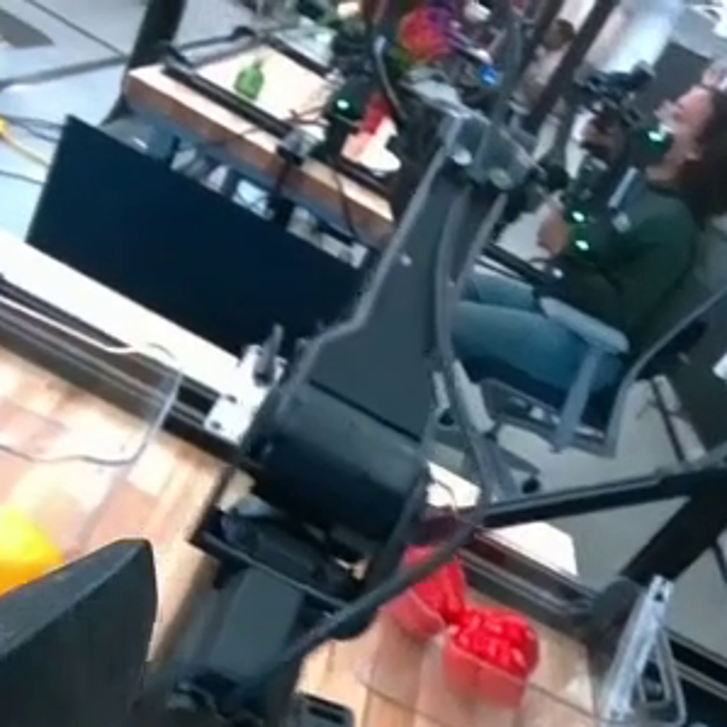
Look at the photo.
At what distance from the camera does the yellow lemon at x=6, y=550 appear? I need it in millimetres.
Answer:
It's 500 mm away.
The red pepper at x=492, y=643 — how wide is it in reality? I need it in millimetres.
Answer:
The red pepper at x=492, y=643: about 69 mm.
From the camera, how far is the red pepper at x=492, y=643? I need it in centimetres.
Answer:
About 62.0 cm.
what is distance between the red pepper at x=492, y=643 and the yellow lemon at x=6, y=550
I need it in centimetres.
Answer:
Roughly 35.9 cm in a straight line.
